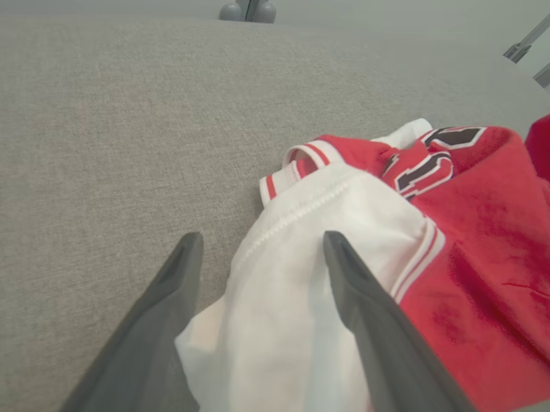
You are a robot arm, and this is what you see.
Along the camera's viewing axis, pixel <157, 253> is 14.5 centimeters out.
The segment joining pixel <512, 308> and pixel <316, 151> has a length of 12.7 centimeters.
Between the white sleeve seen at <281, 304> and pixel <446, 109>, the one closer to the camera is the white sleeve seen at <281, 304>.
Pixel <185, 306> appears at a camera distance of 8.3 centimeters.
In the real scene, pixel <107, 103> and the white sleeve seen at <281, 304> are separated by 16.6 centimeters, point to point.
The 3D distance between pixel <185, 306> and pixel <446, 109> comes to 32.7 centimeters.
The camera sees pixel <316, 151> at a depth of 16.2 centimeters.
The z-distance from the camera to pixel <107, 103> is 18.6 centimeters.
